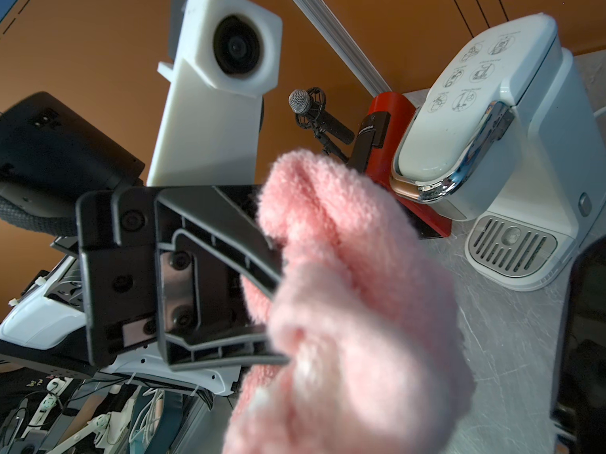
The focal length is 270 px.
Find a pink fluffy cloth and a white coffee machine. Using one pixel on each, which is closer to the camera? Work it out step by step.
Pink fluffy cloth: at (372, 388), depth ≈ 5.3 cm
White coffee machine: at (501, 156), depth ≈ 24.9 cm
Compare the depths: 5.3 < 24.9
Closer to the camera: pink fluffy cloth
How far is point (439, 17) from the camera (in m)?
0.573
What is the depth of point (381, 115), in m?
0.441
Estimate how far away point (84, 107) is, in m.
0.565
